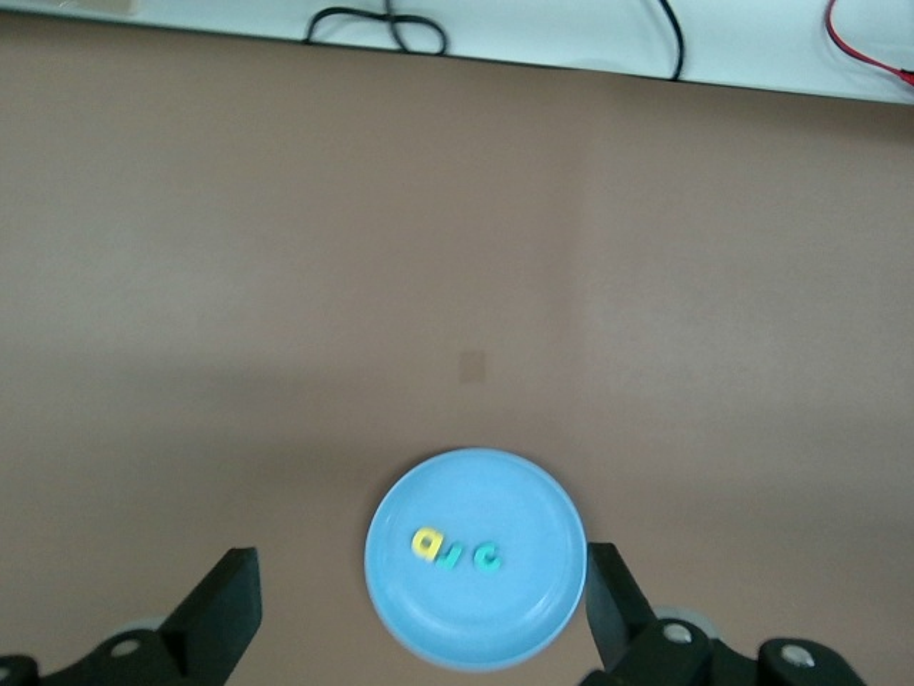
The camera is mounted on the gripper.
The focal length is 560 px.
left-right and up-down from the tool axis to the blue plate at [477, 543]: right by 2.5 cm; down by 14.8 cm
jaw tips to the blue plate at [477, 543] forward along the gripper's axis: 33.5 cm
